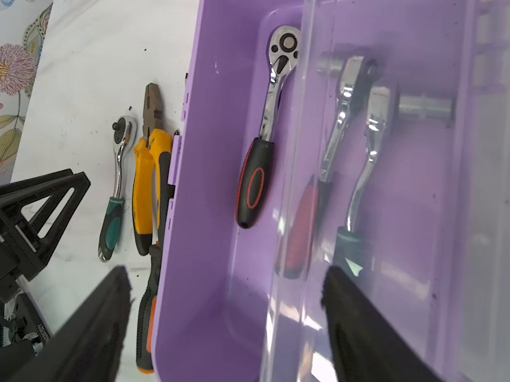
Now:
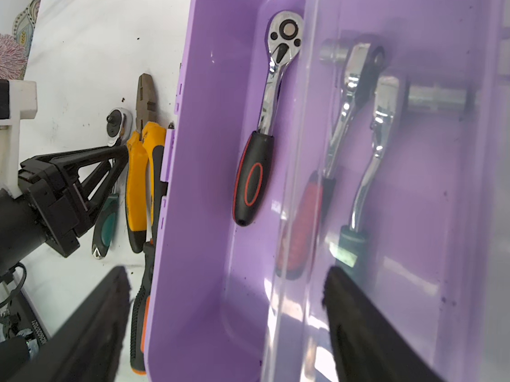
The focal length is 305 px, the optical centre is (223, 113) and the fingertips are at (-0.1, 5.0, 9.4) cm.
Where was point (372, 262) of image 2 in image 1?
[368, 262]
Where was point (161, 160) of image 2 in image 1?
[168, 165]
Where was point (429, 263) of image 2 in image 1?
[420, 262]
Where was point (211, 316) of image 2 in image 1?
[214, 316]
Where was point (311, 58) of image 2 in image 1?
[306, 70]
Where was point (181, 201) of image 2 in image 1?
[187, 204]
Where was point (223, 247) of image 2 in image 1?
[227, 248]
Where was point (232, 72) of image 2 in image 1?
[236, 82]
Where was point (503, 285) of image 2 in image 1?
[477, 276]
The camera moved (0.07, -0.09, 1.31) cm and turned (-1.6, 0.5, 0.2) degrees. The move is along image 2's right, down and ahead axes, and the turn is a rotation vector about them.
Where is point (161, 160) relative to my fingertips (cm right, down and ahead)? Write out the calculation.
Match in image 1: (168, 165)
Lens distortion: small
With the camera's turn undone = (168, 165) rotated by (1.6, -0.5, -0.2) degrees = (166, 157)
Shift in x = 166 − 161 = 5 px, too small to triangulate
Depth ≈ 27.6 cm
Right of the camera ≈ -5.6 cm
Down from the camera ≈ 4.0 cm
Offset = (right, down, depth) − fingertips = (-5.6, 4.0, 27.6) − (-0.1, 5.0, 9.4) = (-5.5, -1.0, 18.2) cm
Is that point where the fingertips would close? no
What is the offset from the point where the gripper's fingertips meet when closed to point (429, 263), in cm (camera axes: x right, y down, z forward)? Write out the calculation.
Match in image 1: (420, 262)
Lens distortion: small
With the camera's turn undone = (420, 262) rotated by (1.6, -0.5, -0.2) degrees = (414, 250)
Shift in x = 414 − 429 = -15 px
Pixels from centre = 414 − 223 = 191 px
Depth = (focal length × move right − pixels from centre × move ahead) / shift = (305 × 0.07 − 191 × 1.31) / (-15) = (21.35 − 250.21) / (-15) = -228.86 / (-15) = 15.3 cm
Right of the camera ≈ 10.4 cm
Down from the camera ≈ 7.1 cm
Offset = (right, down, depth) − fingertips = (10.4, 7.1, 15.3) − (-0.1, 5.0, 9.4) = (10.5, 2.1, 5.9) cm
Is that point where the fingertips would close? no
